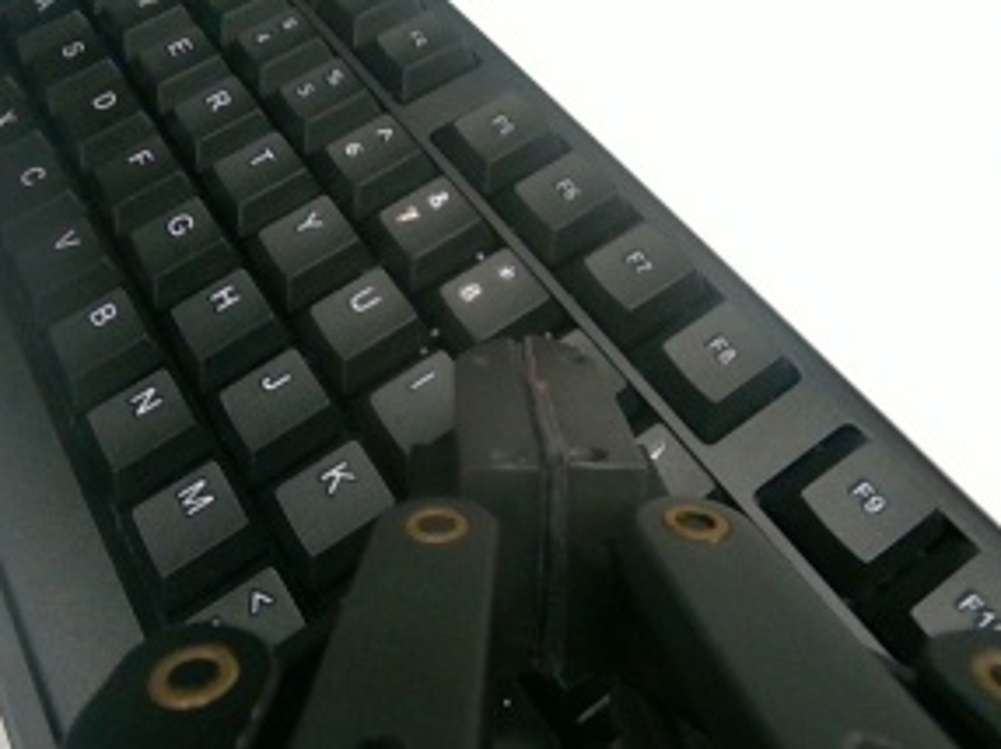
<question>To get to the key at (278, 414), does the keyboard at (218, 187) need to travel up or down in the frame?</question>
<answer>Down.</answer>
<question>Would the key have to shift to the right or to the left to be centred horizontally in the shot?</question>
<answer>Right.</answer>
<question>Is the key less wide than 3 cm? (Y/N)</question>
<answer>Y.</answer>
